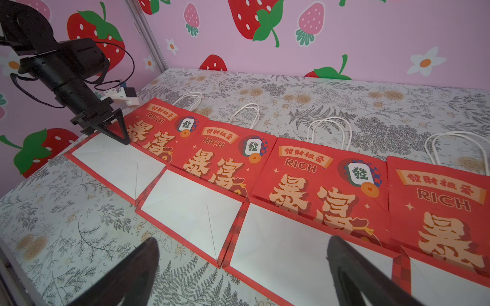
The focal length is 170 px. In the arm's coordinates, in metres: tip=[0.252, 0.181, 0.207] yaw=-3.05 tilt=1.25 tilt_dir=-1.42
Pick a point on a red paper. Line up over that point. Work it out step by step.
Red paper: pixel (439, 202)
Going straight down, the gripper lands at: (268, 297)
Error right in the picture ~ 0.273 m
Error up in the picture ~ 0.103 m
Picture right, in the arm's axes = (cos(yaw), sin(yaw)) = (cos(-3.05), sin(-3.05)) = (-0.996, -0.091)
Picture up, in the arm's axes = (-sin(yaw), cos(yaw)) = (0.091, -0.996)
Move = error right * picture right + error up * picture up = 0.273 * (-0.996, -0.091) + 0.103 * (0.091, -0.996) = (-0.263, -0.127) m
Target = tip + move = (0.252, 0.181) + (-0.263, -0.127) = (-0.011, 0.054) m
Distance to move = sqrt((-0.263)**2 + (-0.127)**2) = 0.292 m
Lined up to begin with (within 0.02 m)? 0.292 >= 0.02, so no
